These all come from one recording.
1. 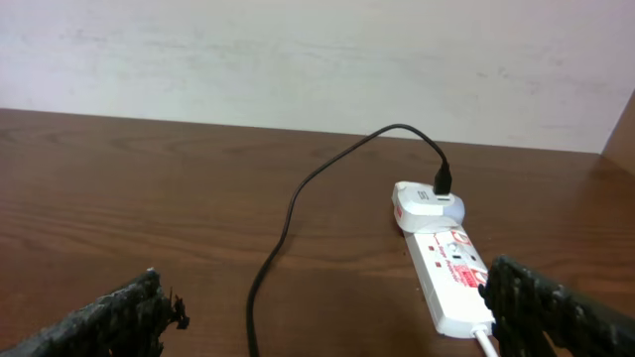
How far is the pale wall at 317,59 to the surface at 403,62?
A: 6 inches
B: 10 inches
A

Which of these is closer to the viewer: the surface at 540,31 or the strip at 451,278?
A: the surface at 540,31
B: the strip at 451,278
B

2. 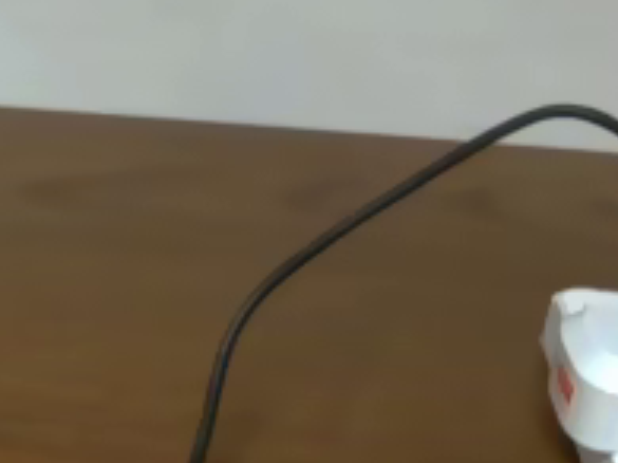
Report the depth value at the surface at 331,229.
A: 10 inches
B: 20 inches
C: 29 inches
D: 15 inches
B

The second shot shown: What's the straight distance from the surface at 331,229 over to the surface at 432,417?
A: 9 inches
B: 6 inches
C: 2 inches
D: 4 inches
B

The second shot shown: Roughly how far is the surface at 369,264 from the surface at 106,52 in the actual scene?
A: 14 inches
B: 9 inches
B

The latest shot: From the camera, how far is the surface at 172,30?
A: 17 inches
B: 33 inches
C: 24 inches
C

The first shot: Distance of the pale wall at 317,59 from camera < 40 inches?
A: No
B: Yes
B

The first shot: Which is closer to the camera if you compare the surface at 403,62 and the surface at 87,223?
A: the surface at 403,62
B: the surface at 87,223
B

